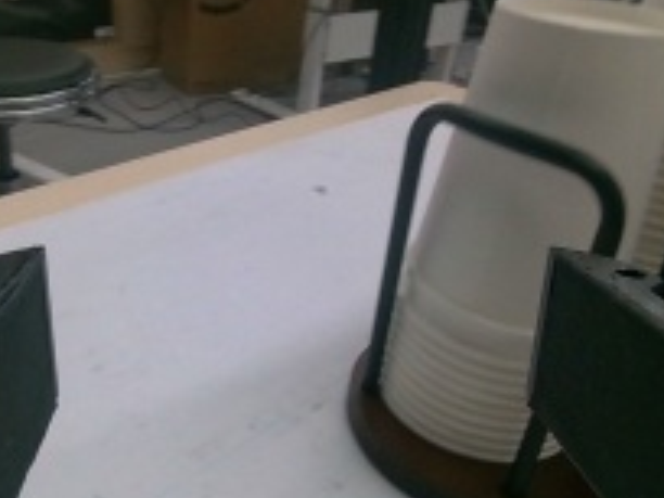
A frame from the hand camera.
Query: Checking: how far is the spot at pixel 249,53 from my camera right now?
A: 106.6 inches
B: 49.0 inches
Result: A
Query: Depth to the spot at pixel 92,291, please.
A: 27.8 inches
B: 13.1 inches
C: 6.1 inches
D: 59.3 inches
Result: B
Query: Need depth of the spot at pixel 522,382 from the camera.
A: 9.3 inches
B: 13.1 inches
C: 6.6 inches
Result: A
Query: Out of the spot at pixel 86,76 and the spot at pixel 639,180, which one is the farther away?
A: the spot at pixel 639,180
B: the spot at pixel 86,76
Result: B
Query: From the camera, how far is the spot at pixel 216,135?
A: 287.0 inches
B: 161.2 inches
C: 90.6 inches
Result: C
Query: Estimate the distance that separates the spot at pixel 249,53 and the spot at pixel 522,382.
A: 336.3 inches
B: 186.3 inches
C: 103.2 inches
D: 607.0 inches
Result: C
